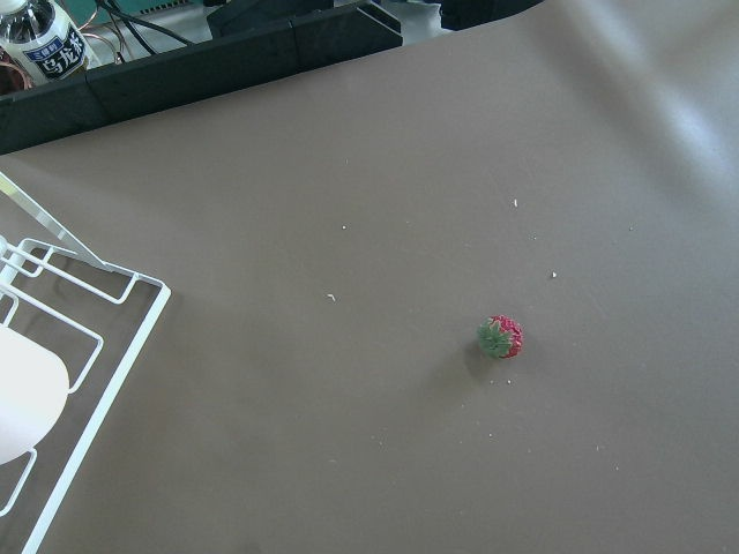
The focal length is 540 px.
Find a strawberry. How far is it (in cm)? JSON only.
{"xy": [499, 335], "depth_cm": 37.9}
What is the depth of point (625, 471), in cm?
36.8
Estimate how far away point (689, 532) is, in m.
0.351
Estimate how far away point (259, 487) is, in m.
0.368
